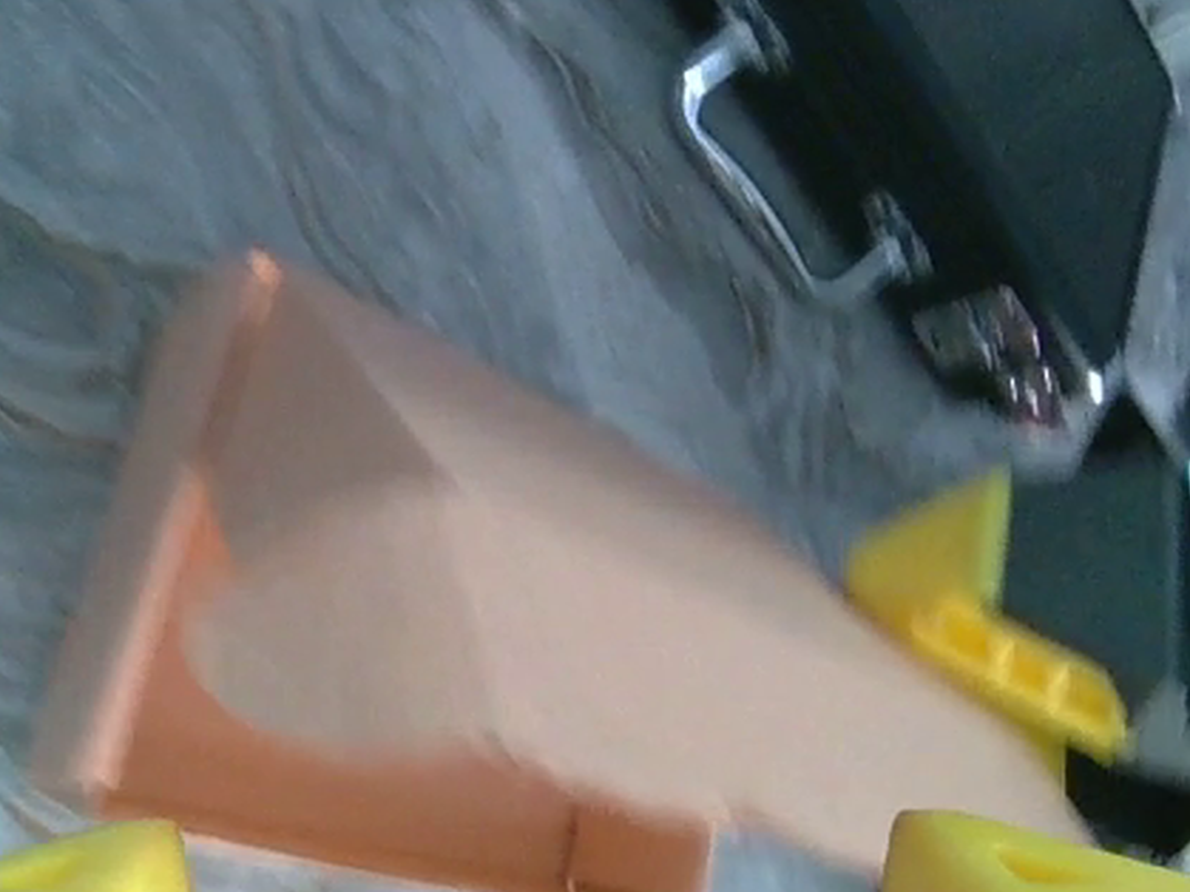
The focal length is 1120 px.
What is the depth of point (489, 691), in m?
0.113
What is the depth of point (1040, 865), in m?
0.078
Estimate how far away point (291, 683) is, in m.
0.117
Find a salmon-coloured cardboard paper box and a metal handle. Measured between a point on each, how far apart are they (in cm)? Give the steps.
Salmon-coloured cardboard paper box: at (404, 626), depth ~ 11.8 cm
Metal handle: at (734, 52), depth ~ 36.0 cm
Difference across the image ~ 17.0 cm
Depth difference = 36.0 - 11.8 = 24.2 cm
Straight-line distance = sqrt(difference across the image**2 + depth difference**2) = sqrt(17.0**2 + 24.2**2) = 29.6 cm
